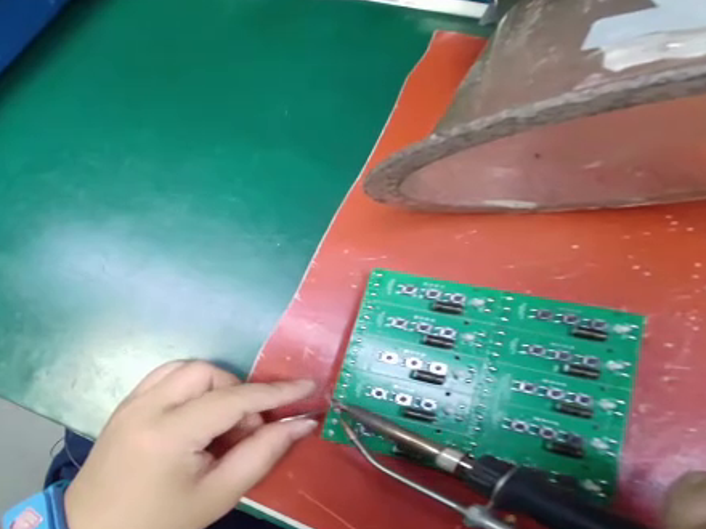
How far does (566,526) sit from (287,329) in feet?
0.46

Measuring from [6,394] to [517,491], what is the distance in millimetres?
235

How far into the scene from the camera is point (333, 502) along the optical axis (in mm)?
250

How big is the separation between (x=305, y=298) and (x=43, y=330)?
0.492 feet

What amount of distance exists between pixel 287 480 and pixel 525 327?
0.15 m

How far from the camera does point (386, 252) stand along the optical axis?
0.30 meters

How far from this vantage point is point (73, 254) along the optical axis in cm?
26.1

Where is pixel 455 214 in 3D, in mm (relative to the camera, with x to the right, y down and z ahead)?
(49, -36, 310)

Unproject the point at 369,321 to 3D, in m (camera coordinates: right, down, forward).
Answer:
(0.006, 0.038, 0.268)

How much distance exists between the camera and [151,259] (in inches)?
10.57

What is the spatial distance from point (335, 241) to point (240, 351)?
0.10 m

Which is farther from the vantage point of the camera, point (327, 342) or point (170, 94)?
point (170, 94)

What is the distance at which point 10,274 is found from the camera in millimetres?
250

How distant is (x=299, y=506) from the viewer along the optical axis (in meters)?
0.25

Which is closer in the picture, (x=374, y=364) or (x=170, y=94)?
(x=374, y=364)

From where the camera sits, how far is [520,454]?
263 mm

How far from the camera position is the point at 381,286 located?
278 mm

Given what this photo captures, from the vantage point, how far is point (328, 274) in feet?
0.94

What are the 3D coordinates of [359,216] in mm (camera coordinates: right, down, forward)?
(1, -35, 299)

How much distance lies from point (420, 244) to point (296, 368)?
0.11m
